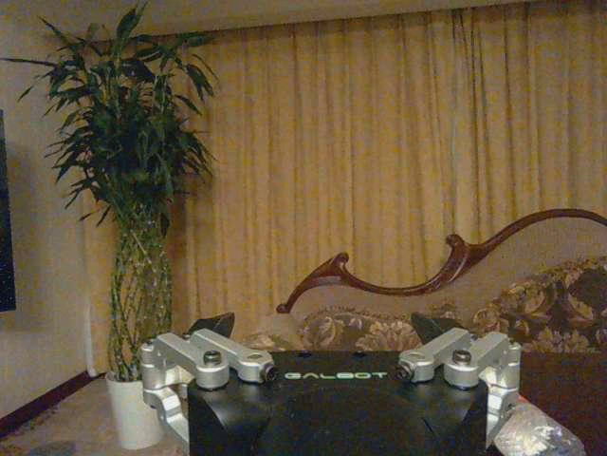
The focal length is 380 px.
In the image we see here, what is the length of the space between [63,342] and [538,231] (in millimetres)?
2849

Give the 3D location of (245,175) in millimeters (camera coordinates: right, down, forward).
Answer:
(-396, -379, 2470)

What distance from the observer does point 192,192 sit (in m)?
2.494

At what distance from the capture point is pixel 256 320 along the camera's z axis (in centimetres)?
248.3

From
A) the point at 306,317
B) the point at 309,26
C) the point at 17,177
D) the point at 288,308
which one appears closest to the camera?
the point at 306,317

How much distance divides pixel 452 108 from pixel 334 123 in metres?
0.743

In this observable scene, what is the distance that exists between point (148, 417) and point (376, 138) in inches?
79.10

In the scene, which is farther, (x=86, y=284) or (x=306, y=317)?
(x=86, y=284)

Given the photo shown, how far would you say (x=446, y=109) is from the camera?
7.612ft

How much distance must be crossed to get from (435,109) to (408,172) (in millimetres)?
421

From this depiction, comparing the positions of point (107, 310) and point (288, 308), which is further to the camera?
point (107, 310)

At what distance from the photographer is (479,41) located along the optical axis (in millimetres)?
2306

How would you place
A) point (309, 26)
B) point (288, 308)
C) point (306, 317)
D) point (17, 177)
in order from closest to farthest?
point (306, 317), point (288, 308), point (17, 177), point (309, 26)

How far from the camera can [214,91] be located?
246.5 cm

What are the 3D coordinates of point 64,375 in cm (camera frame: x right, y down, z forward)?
(-155.7, 92.4, 238.6)

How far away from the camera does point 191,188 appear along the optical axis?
2498mm

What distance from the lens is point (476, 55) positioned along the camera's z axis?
7.579 feet

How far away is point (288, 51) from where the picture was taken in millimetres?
2415

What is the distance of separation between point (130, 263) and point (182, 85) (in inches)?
50.59

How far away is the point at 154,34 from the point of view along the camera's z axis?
2438mm

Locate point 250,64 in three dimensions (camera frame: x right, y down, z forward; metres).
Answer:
(-0.356, -1.106, 2.441)

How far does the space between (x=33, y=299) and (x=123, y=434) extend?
100.7 centimetres

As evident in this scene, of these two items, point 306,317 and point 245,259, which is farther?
point 245,259
